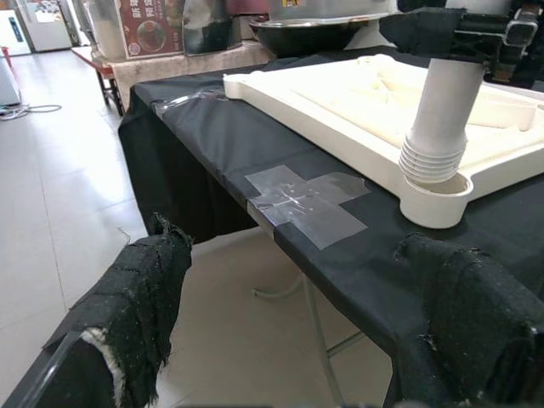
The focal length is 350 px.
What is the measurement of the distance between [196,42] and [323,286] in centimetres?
114.0

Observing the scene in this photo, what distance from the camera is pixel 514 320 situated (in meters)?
0.062

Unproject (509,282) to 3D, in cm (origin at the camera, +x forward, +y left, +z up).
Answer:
(7.0, -4.7, -1.6)

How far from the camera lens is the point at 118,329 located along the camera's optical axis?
0.207ft

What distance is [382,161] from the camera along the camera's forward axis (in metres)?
0.376

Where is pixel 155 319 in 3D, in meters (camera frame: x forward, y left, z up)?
(0.077, 0.027, -0.026)

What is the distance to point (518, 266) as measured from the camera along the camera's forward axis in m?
0.276

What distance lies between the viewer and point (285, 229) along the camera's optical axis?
33.3 centimetres

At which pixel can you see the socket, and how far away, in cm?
(435, 196), 29.7 cm

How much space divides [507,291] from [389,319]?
0.185 meters

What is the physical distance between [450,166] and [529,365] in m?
0.274

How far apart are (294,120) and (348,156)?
0.137 m

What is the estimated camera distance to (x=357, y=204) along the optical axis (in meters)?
0.360

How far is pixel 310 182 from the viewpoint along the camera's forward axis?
40.5 cm

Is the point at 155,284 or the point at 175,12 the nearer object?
the point at 155,284

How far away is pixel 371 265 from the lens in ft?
0.929

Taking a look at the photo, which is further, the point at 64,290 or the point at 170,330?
the point at 64,290

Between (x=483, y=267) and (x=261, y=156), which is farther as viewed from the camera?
(x=261, y=156)
